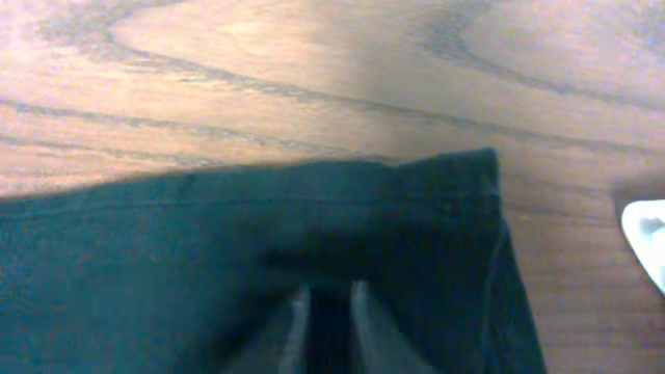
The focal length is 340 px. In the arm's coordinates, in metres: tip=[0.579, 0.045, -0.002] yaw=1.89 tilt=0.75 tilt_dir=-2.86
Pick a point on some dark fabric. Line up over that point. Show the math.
Dark fabric: at (153, 264)
Where the gripper would land: (328, 308)
Gap right in the picture ≈ -0.050 m
Gap up in the picture ≈ 0.011 m
Picture right, in the arm's axes = (cos(yaw), sin(yaw)) = (cos(1.89), sin(1.89)) = (-0.314, 0.949)
Picture up, in the arm's axes = (-sin(yaw), cos(yaw)) = (-0.949, -0.314)
Move = gap right · picture right + gap up · picture up = -0.050 · (-0.314, 0.949) + 0.011 · (-0.949, -0.314) = (0.005, -0.051) m
New position = tip + move = (0.579, 0.045) + (0.005, -0.051) = (0.584, -0.006) m
Length of the move = √(0.005² + (-0.051)²) = 0.051 m
Lined up already (within 0.02 m)? 0.051 ≥ 0.02, so no
